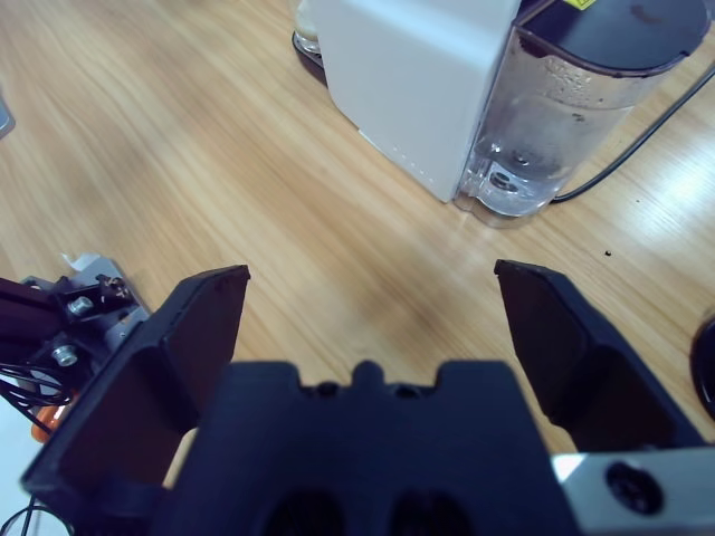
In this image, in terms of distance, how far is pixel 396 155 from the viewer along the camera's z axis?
12.70 inches

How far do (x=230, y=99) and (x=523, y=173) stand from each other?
0.325 m

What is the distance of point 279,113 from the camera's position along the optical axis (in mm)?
362

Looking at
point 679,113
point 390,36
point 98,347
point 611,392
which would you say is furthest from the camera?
point 679,113

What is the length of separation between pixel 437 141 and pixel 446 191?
0.052m

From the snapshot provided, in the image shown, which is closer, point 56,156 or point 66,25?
point 56,156

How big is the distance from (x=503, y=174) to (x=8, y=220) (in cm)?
49.7

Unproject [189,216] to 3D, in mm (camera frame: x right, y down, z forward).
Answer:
(-177, -67, 331)

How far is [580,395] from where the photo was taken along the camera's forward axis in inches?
3.23

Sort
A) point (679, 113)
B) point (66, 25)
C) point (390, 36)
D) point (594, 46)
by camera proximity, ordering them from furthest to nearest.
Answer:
point (66, 25)
point (679, 113)
point (390, 36)
point (594, 46)

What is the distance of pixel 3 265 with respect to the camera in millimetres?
328

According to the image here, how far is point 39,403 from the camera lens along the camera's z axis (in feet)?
0.824

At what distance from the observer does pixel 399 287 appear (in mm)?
297

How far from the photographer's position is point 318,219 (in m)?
0.321

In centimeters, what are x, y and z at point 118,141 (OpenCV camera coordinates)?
(-27.6, -15.8, 36.5)

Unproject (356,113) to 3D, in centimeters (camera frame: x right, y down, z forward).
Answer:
(-1.0, -16.9, 32.8)

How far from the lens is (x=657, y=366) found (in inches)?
10.36

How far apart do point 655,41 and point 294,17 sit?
1.312 ft

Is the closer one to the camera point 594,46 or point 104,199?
point 594,46

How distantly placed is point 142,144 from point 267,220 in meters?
0.178

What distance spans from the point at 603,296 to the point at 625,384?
0.850 feet

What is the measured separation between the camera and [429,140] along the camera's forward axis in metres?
0.264
